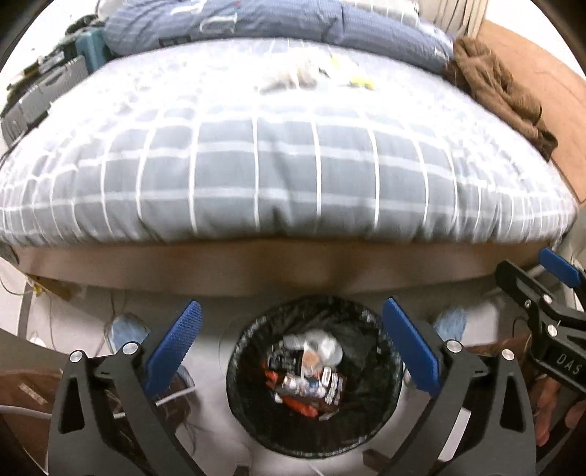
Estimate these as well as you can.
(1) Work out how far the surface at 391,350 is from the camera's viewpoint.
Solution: 32.0 cm
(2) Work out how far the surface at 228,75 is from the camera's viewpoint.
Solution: 25.1 cm
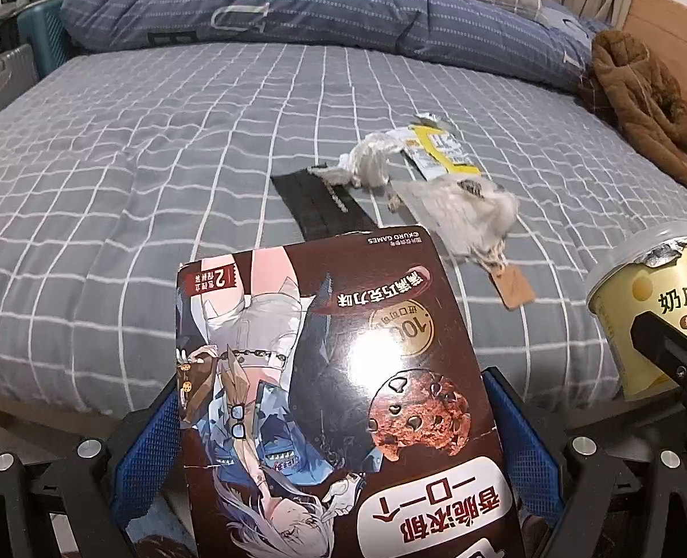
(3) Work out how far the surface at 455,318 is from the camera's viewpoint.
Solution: 10.4 cm
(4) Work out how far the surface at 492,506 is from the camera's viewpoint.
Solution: 7.6 cm
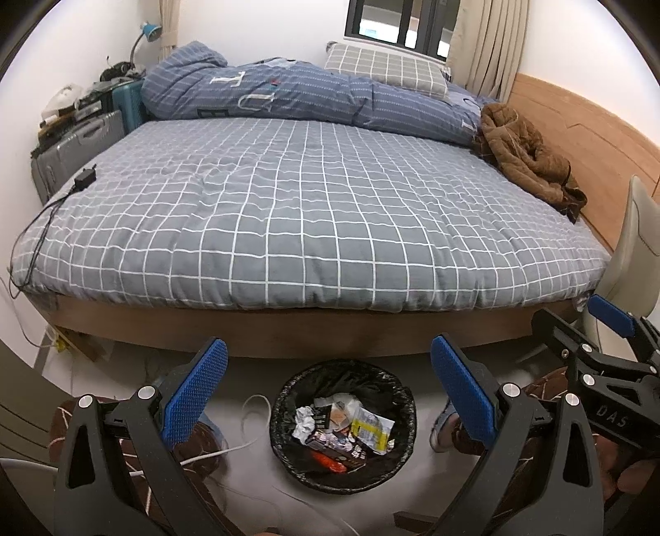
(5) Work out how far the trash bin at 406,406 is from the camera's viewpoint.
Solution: 44.4 cm
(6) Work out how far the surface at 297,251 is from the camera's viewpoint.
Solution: 33.8 cm
